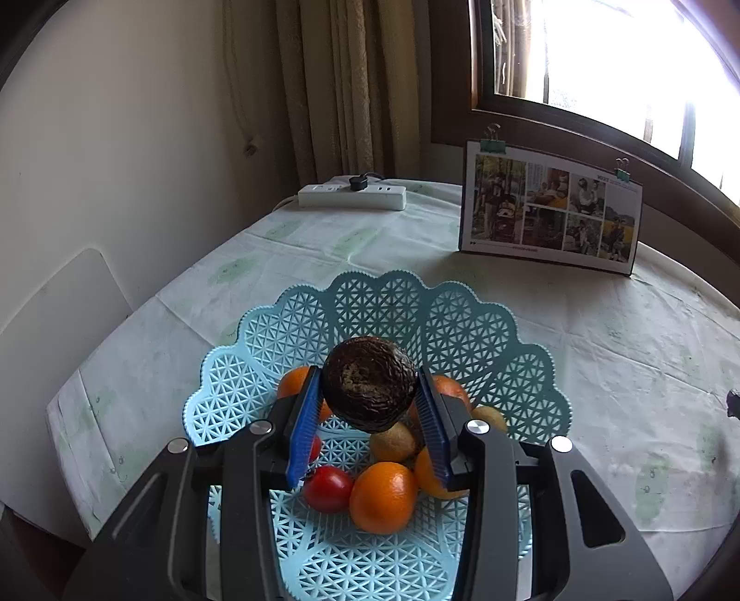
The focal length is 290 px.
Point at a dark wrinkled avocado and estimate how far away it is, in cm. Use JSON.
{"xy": [368, 384], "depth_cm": 10.7}
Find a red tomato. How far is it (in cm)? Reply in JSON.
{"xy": [329, 488], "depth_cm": 12.5}
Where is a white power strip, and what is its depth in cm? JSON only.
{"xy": [352, 197], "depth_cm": 44.6}
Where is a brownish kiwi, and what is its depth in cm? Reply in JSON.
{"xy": [392, 442], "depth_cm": 14.4}
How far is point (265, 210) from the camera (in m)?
0.766
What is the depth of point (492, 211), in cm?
31.2
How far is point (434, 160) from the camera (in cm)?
74.4
